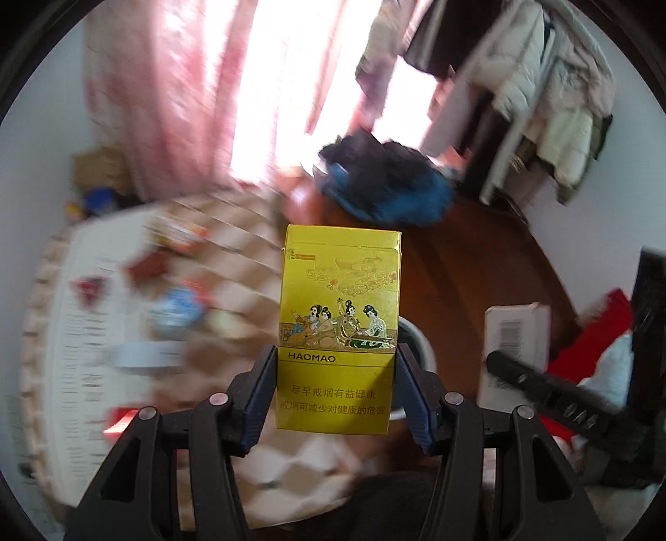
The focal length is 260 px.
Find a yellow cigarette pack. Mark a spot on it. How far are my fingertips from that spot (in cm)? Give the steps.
Where the fingertips would meet: pixel (334, 348), depth ≈ 13.1 cm
Yellow cigarette pack: pixel (337, 328), depth ≈ 11.0 cm
Ahead = object depth − fingertip depth = 11.0 − 13.1 = -2.1 cm
Right of the fingertips ≈ 0.2 cm
Down from the fingertips ≈ -1.4 cm
Straight-line distance = √(ahead² + right² + down²) = √((-2.1)² + 0.2² + (-1.4)²) = 2.5 cm
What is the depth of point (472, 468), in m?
0.045
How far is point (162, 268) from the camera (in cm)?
34.1
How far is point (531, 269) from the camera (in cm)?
130.8
